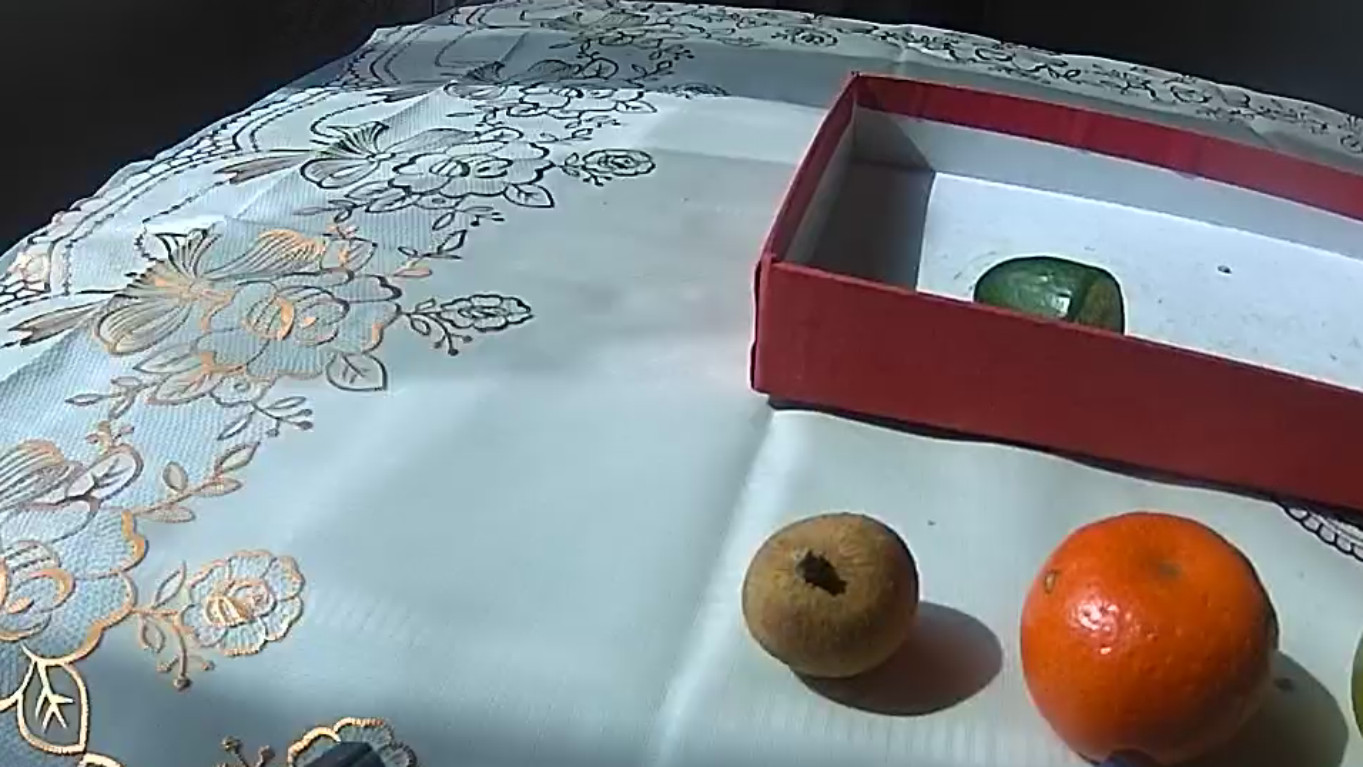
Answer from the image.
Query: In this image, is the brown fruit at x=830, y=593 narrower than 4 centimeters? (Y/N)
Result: Y
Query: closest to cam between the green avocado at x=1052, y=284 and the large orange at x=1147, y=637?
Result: the large orange
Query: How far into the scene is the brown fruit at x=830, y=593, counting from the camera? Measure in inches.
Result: 6.6 inches
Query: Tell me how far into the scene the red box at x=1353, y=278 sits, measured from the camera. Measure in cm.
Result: 34.6 centimeters
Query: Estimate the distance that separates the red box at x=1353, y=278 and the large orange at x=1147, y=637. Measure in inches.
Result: 10.9 inches
